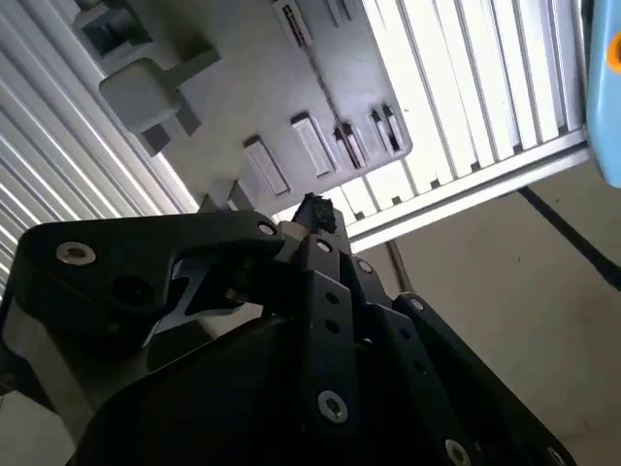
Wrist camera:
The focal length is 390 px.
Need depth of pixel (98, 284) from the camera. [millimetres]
66 mm

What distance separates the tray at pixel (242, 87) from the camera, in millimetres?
317 mm

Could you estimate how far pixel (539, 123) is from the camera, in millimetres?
340 mm

